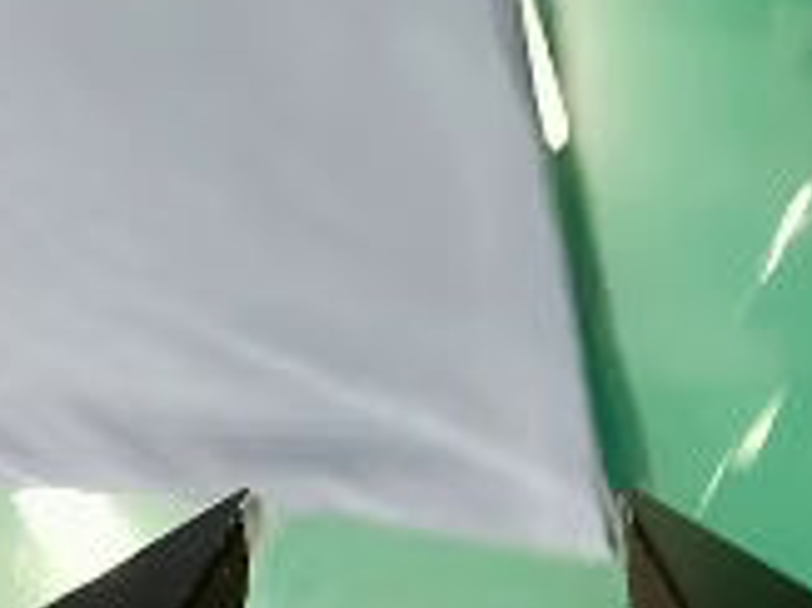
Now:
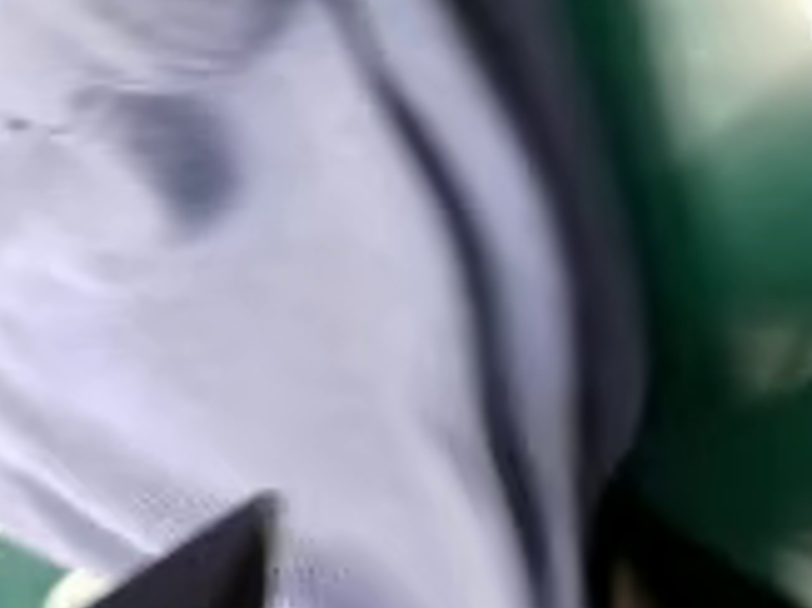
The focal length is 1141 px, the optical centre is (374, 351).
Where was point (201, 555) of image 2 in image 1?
on the gripper
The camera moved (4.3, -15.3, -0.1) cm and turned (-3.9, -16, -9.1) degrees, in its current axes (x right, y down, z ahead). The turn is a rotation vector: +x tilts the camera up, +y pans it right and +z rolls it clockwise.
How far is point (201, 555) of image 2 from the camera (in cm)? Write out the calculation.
Match in image 1: it moves with the camera, so can't triangulate
Estimated depth ≈ 14.0 cm
